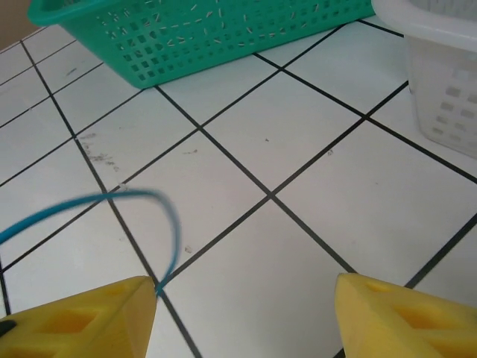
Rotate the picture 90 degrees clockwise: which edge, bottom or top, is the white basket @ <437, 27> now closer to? Bottom.
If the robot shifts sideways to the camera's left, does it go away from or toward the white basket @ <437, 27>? Away from.
